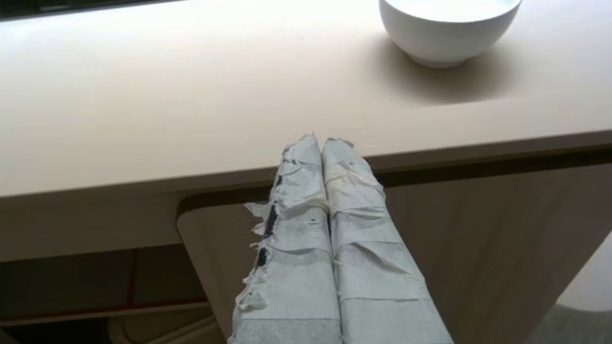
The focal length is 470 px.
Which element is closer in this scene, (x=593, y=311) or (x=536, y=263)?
(x=536, y=263)

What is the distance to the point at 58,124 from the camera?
391 mm

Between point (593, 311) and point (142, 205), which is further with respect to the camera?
point (593, 311)

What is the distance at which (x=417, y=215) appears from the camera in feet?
1.333

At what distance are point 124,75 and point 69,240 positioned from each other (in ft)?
0.521

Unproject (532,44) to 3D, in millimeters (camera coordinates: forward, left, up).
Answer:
(441, -207, 117)

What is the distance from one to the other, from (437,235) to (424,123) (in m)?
0.118

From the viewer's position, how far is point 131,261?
2.544 feet

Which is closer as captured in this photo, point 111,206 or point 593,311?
point 111,206

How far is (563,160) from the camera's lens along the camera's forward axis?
38.2cm

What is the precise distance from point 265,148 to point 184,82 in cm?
12.0

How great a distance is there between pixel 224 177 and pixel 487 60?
257mm

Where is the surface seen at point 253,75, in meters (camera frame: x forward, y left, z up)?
(0.425, 0.048, 0.088)

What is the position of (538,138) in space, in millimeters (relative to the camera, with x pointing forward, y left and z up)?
(355, -172, 25)

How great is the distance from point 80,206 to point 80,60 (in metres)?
0.175

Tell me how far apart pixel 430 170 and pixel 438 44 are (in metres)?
0.098

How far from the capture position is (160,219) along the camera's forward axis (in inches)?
15.34

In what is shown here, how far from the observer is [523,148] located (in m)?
0.361

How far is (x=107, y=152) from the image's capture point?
1.194 feet

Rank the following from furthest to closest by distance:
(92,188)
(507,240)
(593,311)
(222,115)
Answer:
(593,311) > (507,240) > (222,115) > (92,188)

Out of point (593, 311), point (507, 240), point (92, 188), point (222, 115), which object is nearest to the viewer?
point (92, 188)

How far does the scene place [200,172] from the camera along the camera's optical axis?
0.345 meters

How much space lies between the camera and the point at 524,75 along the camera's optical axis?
40.7cm
